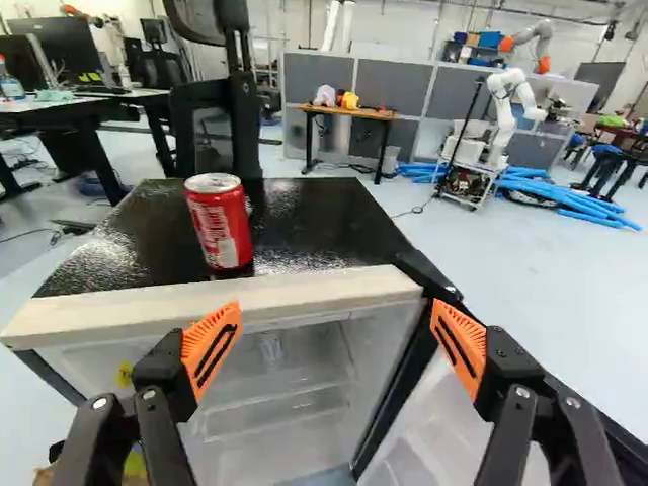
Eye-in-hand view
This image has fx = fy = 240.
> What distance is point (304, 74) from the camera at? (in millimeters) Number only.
2705
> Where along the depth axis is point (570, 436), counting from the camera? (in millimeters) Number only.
88
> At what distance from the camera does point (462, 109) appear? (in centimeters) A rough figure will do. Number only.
272
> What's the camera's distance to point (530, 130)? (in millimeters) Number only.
2837
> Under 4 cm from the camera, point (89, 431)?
no
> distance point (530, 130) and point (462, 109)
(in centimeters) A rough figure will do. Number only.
91
